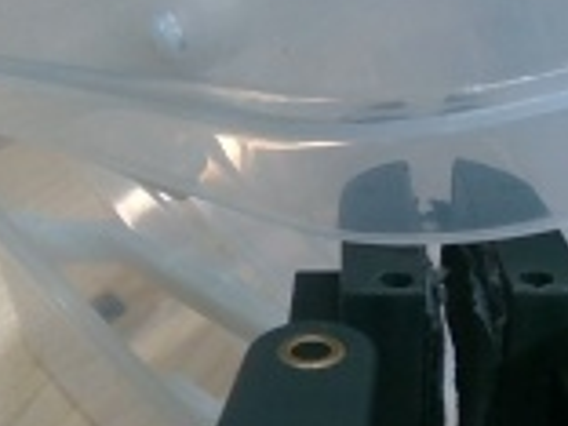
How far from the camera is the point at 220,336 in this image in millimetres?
290

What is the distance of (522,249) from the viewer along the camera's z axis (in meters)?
0.10

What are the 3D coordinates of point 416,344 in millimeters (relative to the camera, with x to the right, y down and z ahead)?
(15, 15, 87)

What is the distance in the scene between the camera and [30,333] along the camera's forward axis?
270 mm

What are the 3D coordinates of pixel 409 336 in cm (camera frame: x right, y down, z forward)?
(1.4, 1.4, 8.7)

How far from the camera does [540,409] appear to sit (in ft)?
0.28

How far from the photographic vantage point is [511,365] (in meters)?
0.09

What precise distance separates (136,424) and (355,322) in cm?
18.0

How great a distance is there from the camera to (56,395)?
0.890 feet

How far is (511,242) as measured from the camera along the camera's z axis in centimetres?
9.7

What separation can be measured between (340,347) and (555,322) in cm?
2.5

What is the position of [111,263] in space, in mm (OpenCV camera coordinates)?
(-62, 19, 298)

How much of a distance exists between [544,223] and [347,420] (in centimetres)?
4.8

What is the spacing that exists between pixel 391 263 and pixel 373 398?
1.07 inches

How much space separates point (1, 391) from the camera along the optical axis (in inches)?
10.60

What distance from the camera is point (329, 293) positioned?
0.338 feet
